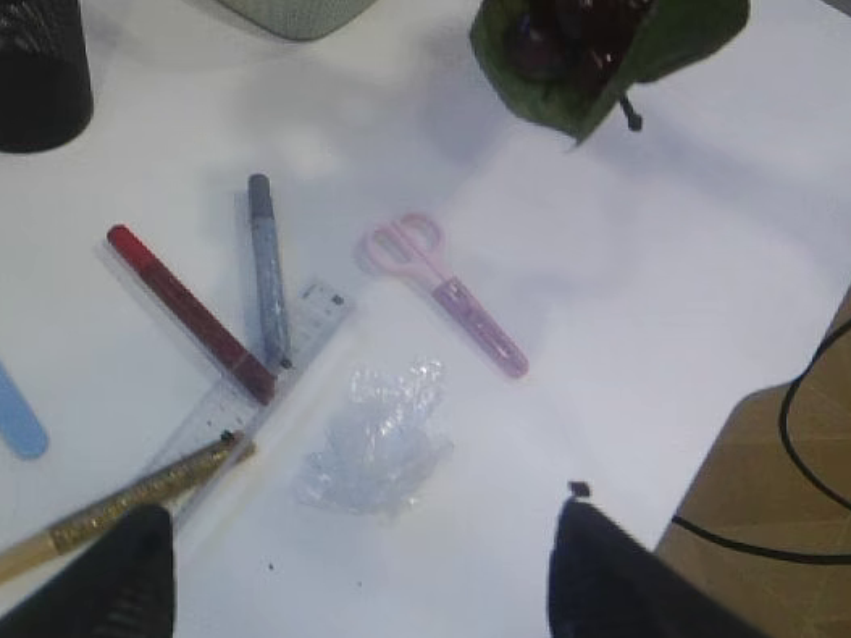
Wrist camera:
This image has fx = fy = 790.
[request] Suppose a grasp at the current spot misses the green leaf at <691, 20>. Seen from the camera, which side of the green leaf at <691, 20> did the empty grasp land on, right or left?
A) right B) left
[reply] B) left
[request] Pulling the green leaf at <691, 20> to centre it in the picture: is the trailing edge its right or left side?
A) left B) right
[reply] B) right
